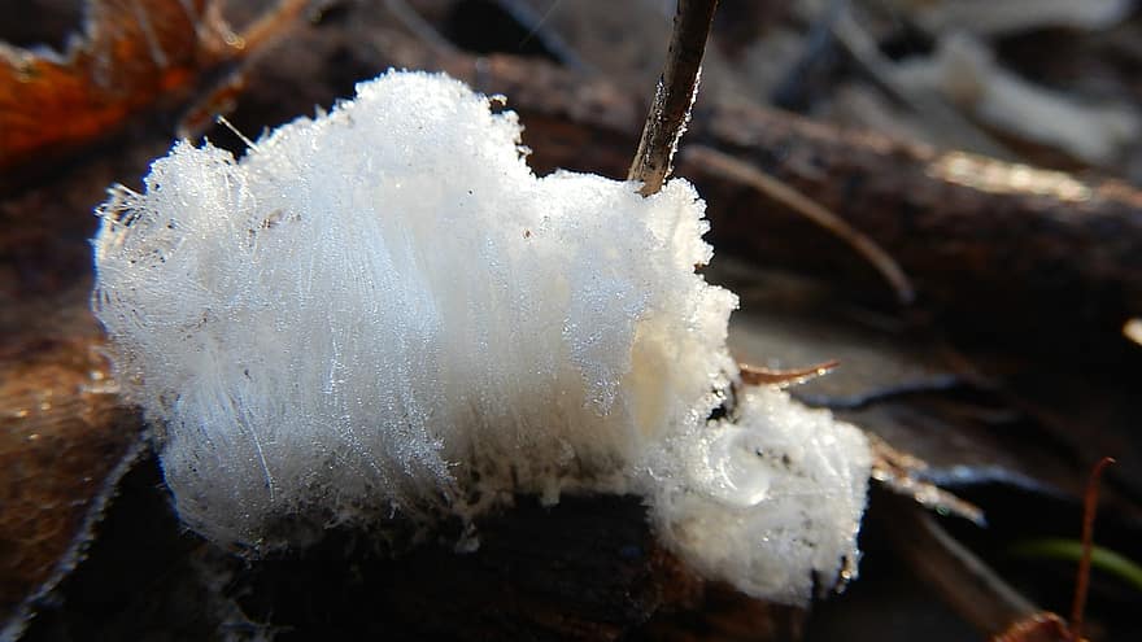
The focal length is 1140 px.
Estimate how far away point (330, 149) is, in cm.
7.7
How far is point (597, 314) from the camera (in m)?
0.075
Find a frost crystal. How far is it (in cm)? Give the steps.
Location: (452, 343)
Endpoints: (99, 239), (867, 467)
Span in the image = √((867 - 99)² + (467 - 239)²) = 801 px
Real span ≈ 5.4 cm
Depth = focal length × real span / span in the image = 1140 × 5.4 / 801 = 7.7 cm
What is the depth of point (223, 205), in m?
0.077
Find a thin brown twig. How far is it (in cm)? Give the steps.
Location: (810, 213)
Endpoints: (691, 145), (914, 291)
Span in the image = √((914 - 691)² + (291 - 145)²) = 267 px
Real span ≈ 2.9 cm
Depth = focal length × real span / span in the image = 1140 × 2.9 / 267 = 12.4 cm
